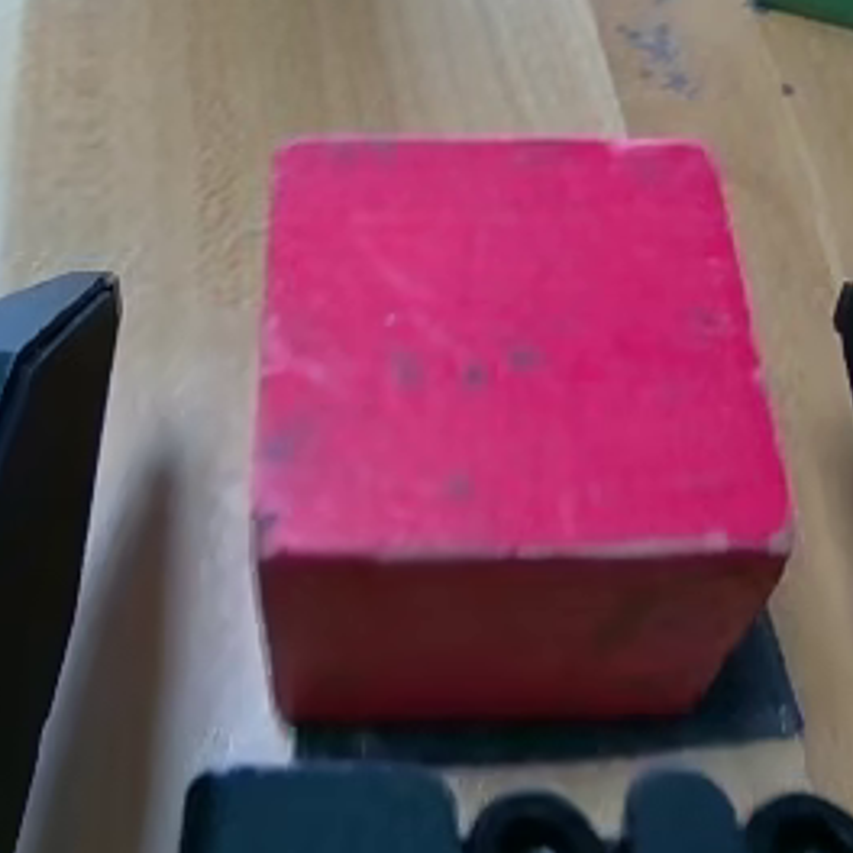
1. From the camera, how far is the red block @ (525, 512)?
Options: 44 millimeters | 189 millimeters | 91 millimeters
91 millimeters
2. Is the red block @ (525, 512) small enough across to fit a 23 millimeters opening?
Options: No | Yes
No
